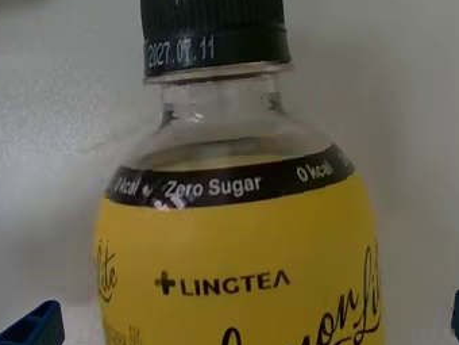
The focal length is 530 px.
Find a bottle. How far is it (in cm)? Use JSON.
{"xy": [239, 280], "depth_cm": 9.1}
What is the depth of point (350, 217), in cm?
10.1
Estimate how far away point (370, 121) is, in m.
0.155
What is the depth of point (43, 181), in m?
0.148
